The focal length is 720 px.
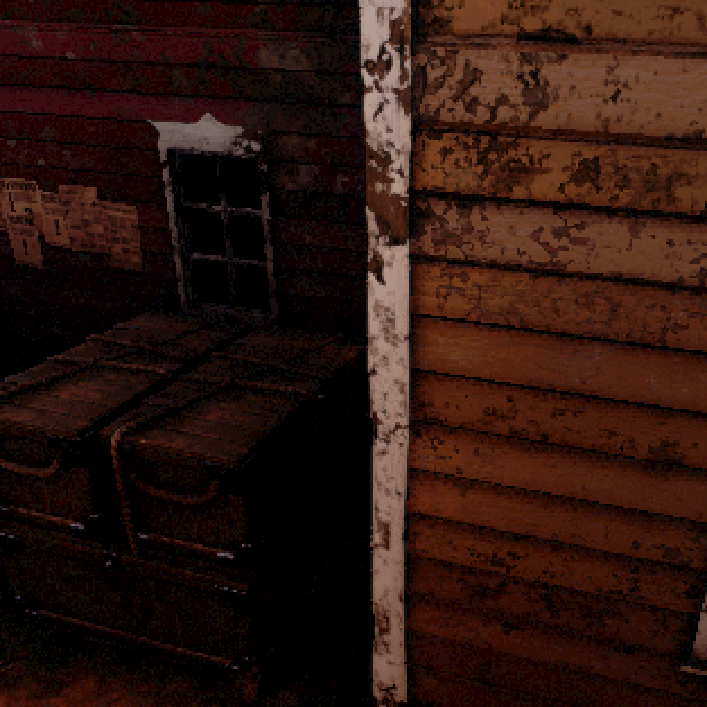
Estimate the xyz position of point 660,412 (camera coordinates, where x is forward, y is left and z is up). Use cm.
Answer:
(234, -106, -20)

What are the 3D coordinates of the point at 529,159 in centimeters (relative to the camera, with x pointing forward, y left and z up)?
(223, -56, 60)

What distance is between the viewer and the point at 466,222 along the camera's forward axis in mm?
2389

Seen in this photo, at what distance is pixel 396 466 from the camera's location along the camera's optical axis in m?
2.83

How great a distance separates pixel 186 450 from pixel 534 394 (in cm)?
257

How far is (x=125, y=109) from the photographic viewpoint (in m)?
6.24

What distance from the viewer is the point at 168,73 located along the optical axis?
597 centimetres

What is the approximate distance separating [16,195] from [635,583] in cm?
635

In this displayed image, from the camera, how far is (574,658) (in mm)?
2852

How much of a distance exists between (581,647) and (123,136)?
5360 mm

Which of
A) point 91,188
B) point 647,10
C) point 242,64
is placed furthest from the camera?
point 91,188

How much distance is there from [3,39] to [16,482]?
364 centimetres

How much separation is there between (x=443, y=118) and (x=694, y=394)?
3.96ft

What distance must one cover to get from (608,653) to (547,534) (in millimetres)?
620

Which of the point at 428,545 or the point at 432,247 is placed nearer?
the point at 432,247

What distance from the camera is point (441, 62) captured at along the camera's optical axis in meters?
2.23

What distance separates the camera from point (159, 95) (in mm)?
6078

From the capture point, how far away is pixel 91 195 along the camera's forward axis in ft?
21.9

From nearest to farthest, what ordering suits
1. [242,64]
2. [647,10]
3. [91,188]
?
[647,10], [242,64], [91,188]

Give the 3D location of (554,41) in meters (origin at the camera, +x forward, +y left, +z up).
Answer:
(2.09, -0.60, 0.90)

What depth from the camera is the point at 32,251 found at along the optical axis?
23.5 feet

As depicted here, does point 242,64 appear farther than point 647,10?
Yes

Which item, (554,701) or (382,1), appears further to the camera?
(554,701)
